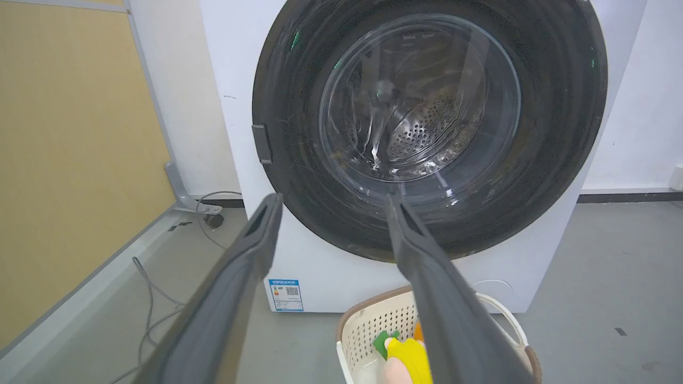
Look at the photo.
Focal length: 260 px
- whether the spot at (x=351, y=350) is farther from the viewer than the spot at (x=614, y=184)
A) No
B) Yes
- A
- What depth does the camera see the spot at (x=224, y=60) at?
A) 0.241 metres
B) 0.377 metres
- B
- Depth of the spot at (x=429, y=29) from the viewer?
A) 0.097 metres
B) 0.351 metres
C) 0.185 metres
- B
- What is the distance between the camera and the spot at (x=259, y=157)?
A) 0.406 metres
B) 0.787 metres
- A
- From where this photo was taken, how far away is the spot at (x=118, y=189)?
A) 0.350 metres
B) 0.794 metres
C) 0.527 metres
D) 0.233 metres
- B
- the depth at the spot at (x=102, y=275)?
A) 0.769 metres
B) 0.392 metres
- A
- Can you measure the spot at (x=224, y=60) to the spot at (x=614, y=184)?
A) 1.375 metres
B) 0.551 metres
C) 0.870 metres
- A
